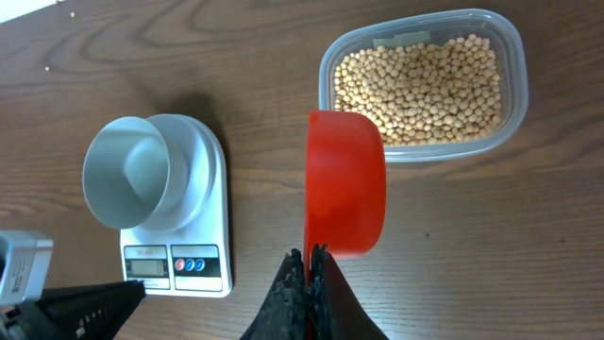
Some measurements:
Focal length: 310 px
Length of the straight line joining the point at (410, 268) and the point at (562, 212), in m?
0.142 m.
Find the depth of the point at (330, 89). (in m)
0.280 m.
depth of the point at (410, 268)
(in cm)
30.5 cm.
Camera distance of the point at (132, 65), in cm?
44.6 cm.
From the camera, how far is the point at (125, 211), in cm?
34.9 cm.
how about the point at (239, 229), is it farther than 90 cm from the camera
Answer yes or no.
No.
